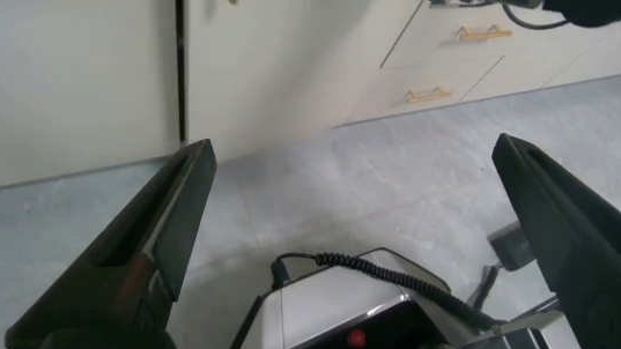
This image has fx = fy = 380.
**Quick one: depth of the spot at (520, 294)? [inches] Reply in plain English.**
It's 39.1 inches away.

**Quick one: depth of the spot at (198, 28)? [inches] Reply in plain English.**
It's 20.2 inches away.

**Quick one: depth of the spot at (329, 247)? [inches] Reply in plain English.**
It's 35.8 inches away.

